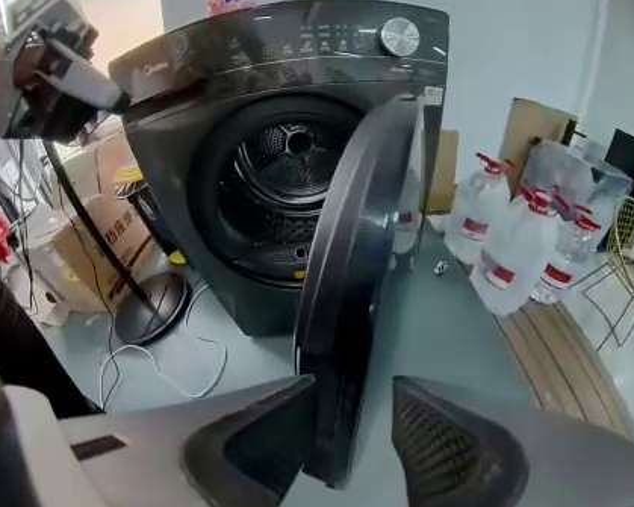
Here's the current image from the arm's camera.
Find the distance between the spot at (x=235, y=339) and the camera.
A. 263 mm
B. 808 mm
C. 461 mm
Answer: B
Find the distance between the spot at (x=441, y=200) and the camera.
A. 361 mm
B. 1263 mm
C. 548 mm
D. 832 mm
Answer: B
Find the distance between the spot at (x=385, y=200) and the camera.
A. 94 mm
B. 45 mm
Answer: A
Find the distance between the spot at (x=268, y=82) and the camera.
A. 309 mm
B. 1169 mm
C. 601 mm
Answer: A
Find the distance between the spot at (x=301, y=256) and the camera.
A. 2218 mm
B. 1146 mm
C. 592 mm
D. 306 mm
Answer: C
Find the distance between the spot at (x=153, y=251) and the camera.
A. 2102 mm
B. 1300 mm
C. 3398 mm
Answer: B
